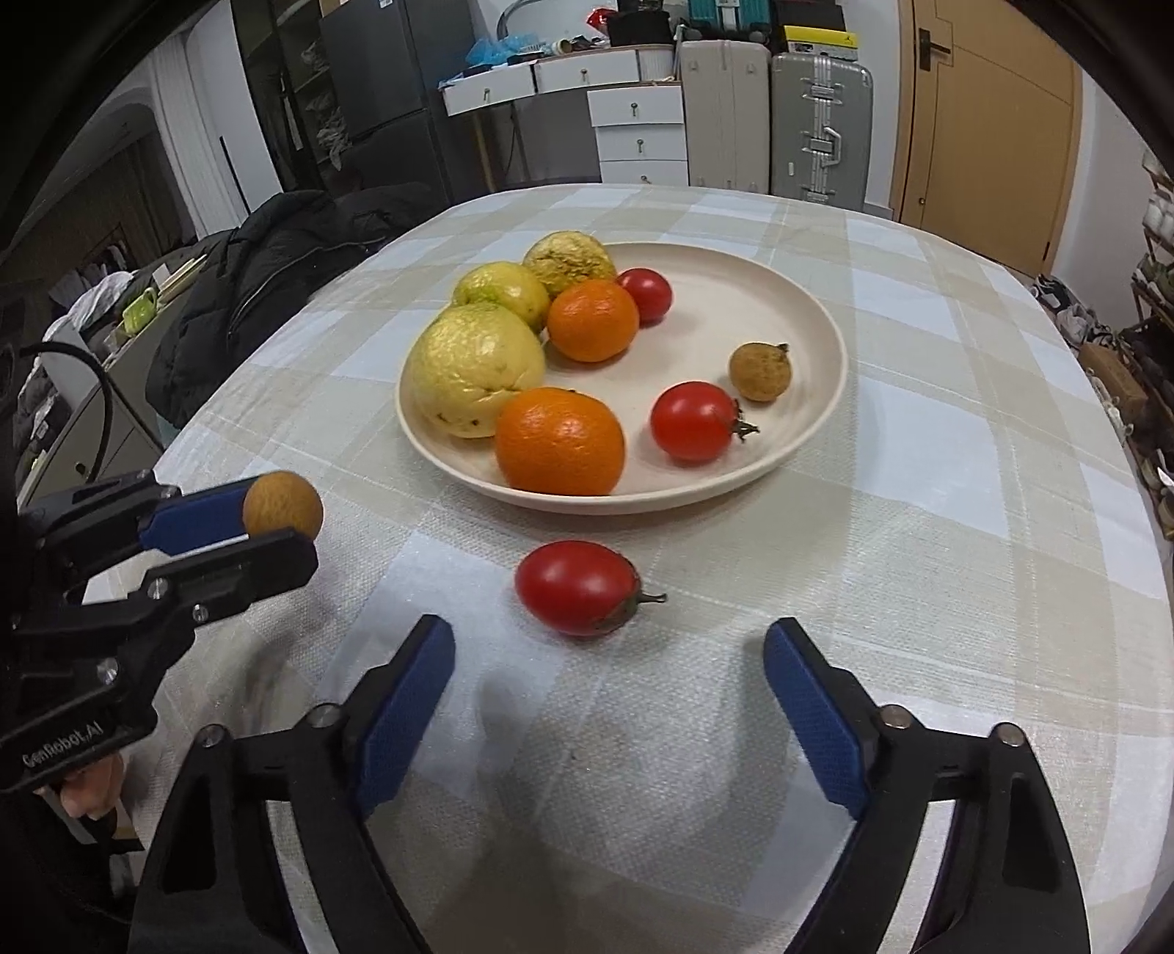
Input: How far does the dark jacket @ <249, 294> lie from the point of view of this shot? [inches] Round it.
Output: 20 inches
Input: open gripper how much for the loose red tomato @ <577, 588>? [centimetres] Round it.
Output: 3 centimetres
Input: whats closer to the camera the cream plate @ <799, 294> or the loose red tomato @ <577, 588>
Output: The loose red tomato
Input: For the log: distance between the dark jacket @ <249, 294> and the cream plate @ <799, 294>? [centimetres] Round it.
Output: 80 centimetres
